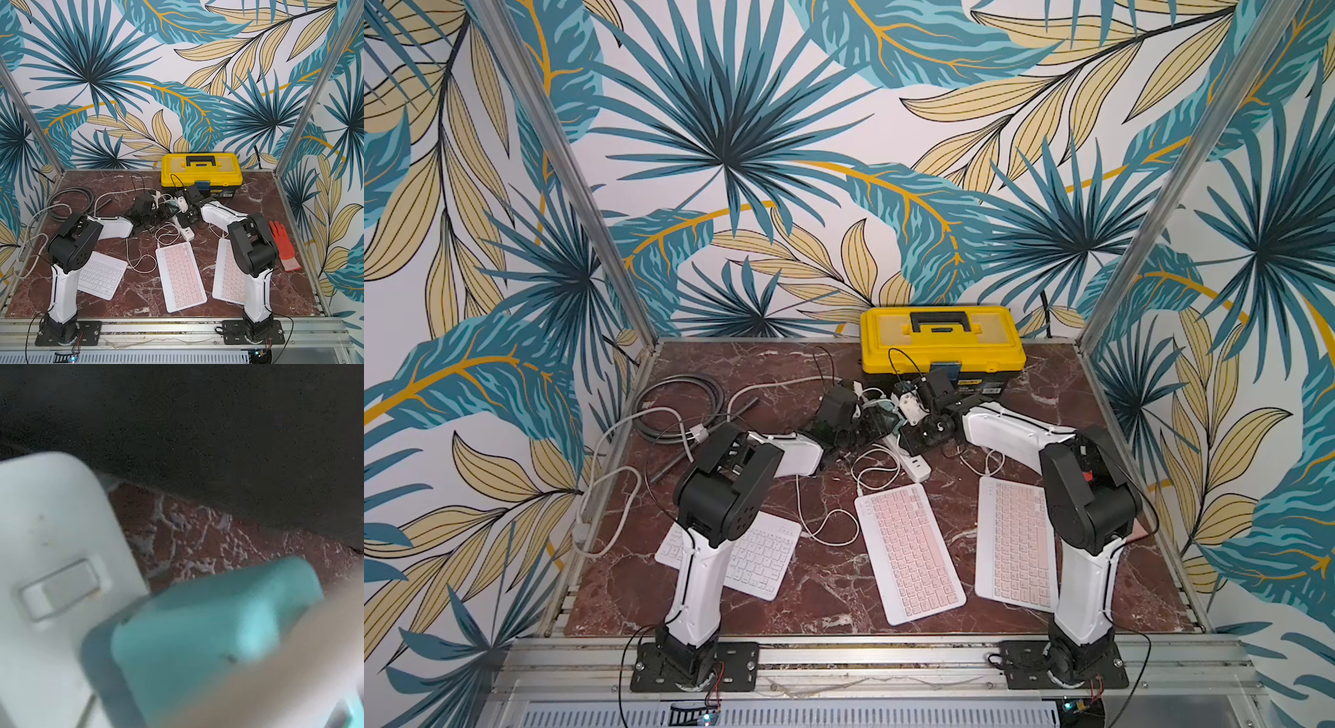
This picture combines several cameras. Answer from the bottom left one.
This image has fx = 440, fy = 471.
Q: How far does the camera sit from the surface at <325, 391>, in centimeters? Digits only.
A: 8.7
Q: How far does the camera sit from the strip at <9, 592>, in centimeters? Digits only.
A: 9.0
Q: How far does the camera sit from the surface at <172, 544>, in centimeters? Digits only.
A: 15.6
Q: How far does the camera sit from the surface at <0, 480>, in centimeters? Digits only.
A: 9.4
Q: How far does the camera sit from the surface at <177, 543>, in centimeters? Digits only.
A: 15.7
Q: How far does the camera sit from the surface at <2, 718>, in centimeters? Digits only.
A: 8.7
